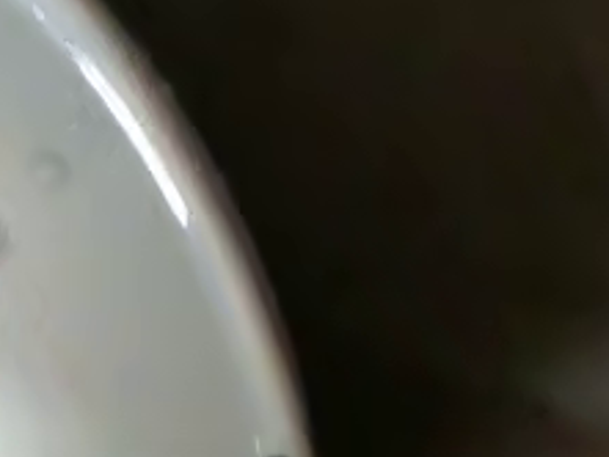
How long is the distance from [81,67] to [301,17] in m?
0.026

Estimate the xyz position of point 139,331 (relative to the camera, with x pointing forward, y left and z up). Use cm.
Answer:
(10.0, 1.8, -1.1)

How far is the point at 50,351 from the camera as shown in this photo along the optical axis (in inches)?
4.10

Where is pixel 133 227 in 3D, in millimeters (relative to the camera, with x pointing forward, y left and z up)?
(98, 18, 0)

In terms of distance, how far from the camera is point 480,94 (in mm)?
79

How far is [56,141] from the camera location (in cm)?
9.7

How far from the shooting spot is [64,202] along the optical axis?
3.89 inches

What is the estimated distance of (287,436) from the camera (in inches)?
3.69

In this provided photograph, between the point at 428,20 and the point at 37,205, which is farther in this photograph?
the point at 37,205

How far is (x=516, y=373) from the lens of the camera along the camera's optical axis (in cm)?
8.6

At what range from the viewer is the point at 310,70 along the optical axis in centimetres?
8.4

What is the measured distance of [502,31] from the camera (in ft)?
0.252

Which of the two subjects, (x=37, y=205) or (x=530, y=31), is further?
(x=37, y=205)

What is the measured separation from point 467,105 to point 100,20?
39 millimetres

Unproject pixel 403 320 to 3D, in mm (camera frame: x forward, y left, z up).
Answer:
(88, -10, -9)

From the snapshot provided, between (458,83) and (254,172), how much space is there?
0.87 inches

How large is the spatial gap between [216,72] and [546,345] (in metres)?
0.041

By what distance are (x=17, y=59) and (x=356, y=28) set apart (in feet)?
0.125

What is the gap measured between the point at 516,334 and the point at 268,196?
2.7cm

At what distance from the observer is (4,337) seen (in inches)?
4.15
